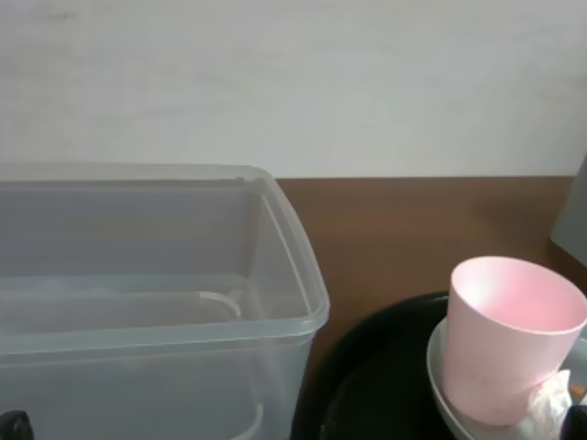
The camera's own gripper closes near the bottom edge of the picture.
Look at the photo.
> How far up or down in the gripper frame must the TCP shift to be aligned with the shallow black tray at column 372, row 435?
You'd move 0.169 m down.
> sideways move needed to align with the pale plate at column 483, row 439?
It comes to 0.108 m right.
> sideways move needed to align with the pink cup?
It comes to 0.139 m right.
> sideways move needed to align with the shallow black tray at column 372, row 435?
It comes to 0.043 m right.
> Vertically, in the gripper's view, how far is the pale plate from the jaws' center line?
I'd say 0.169 m down.
